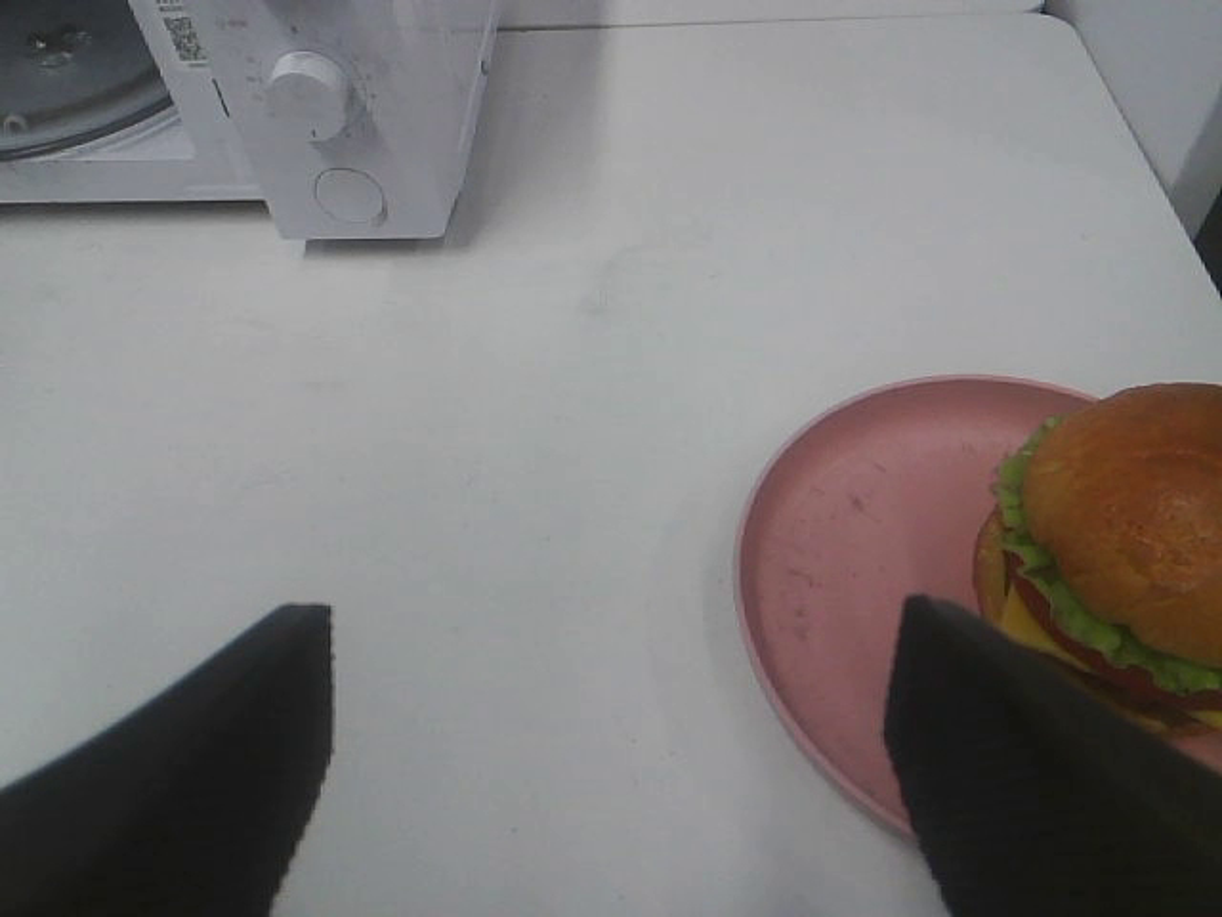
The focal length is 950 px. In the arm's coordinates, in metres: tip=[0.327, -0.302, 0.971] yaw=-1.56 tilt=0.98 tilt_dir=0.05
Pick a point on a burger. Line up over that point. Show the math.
Burger: pixel (1119, 547)
Going straight down, the gripper lands: below the picture
Gap right in the picture: about 0.139 m
Gap up in the picture: about 0.081 m
Picture right, in the arm's axes = (cos(yaw), sin(yaw)) = (cos(-1.56), sin(-1.56)) = (0.011, -1.000)
Picture up, in the arm's axes = (-sin(yaw), cos(yaw)) = (1.000, 0.011)
Move = gap right * picture right + gap up * picture up = 0.139 * (0.011, -1.000) + 0.081 * (1.000, 0.011) = (0.083, -0.138) m
Goal = tip + move = (0.327, -0.302) + (0.083, -0.138) = (0.410, -0.440) m
Distance to move = sqrt(0.083^2 + (-0.138)^2) = 0.161 m
Lined up before moving (within 0.02 m)? 0.161 >= 0.02, so no
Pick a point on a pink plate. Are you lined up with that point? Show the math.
Pink plate: pixel (841, 554)
Going straight down, the gripper lands: below the picture
Gap right in the picture: about 0.087 m
Gap up in the picture: about 0.134 m
Picture right, in the arm's axes = (cos(yaw), sin(yaw)) = (cos(-1.56), sin(-1.56)) = (0.011, -1.000)
Picture up, in the arm's axes = (-sin(yaw), cos(yaw)) = (1.000, 0.011)
Move = gap right * picture right + gap up * picture up = 0.087 * (0.011, -1.000) + 0.134 * (1.000, 0.011) = (0.135, -0.086) m
Goal = tip + move = (0.327, -0.302) + (0.135, -0.086) = (0.462, -0.388) m
Distance to move = sqrt(0.135^2 + (-0.086)^2) = 0.160 m
Lined up (within 0.02 m)? 0.160 >= 0.02, so no
